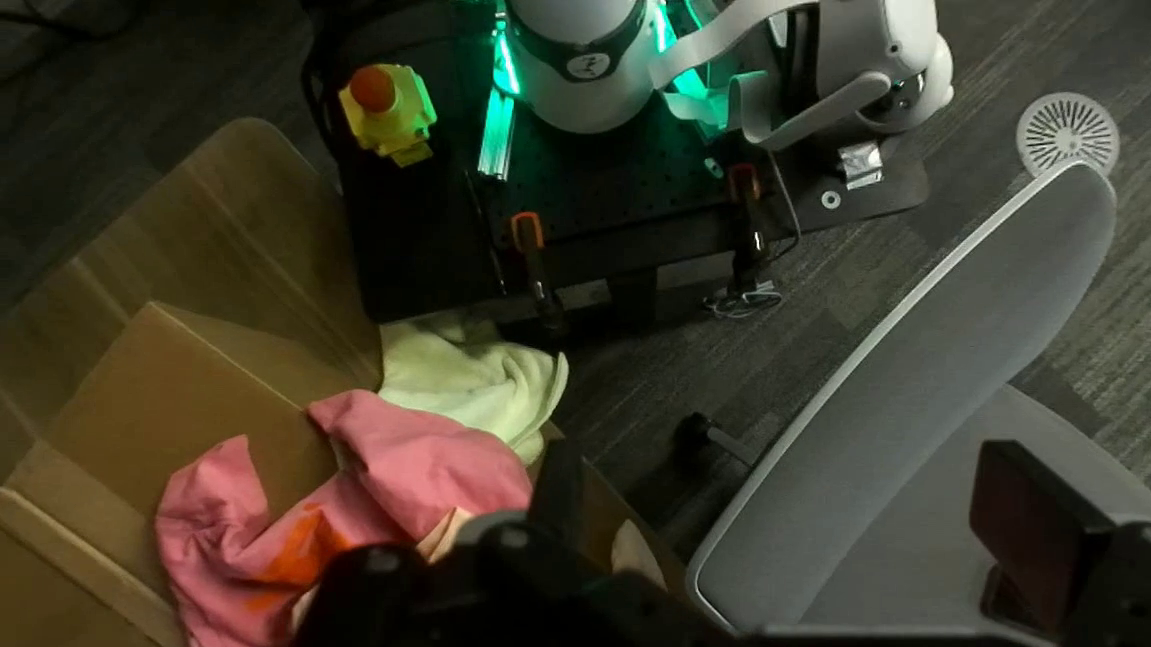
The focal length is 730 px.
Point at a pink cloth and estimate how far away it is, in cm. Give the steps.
Position in the image: (433, 466)
Endpoints: (181, 618), (445, 418)
Apparent span = √((445 − 181)² + (618 − 418)²) = 331 px
Actual span ≈ 24.5 cm
Distance from the camera = focal length × actual span / apparent span = 730 × 24.5 / 331 = 54.0 cm
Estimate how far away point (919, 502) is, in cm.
98.2
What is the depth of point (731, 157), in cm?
75.3
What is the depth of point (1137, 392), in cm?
157.6
